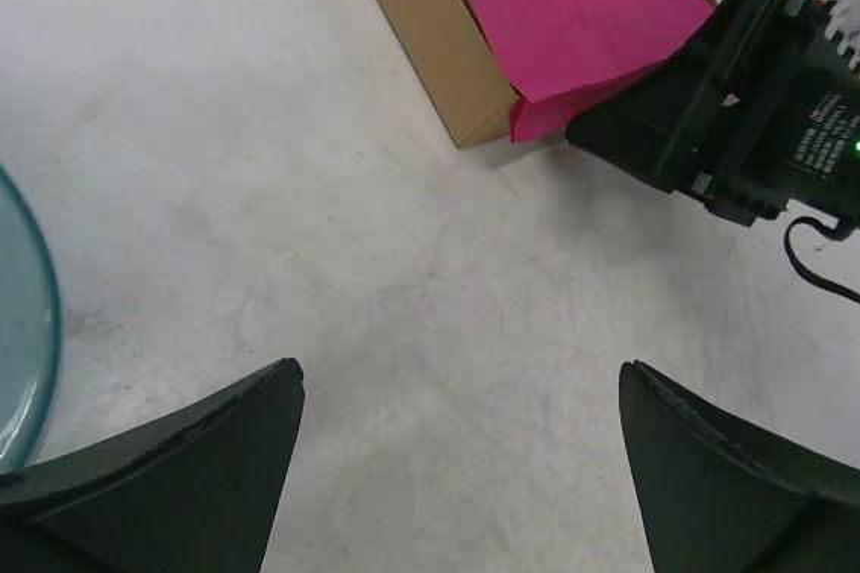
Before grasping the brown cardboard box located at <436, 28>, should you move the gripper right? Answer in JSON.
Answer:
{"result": false}
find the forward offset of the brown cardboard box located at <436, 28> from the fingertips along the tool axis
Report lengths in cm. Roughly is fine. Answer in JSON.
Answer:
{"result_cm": 21}
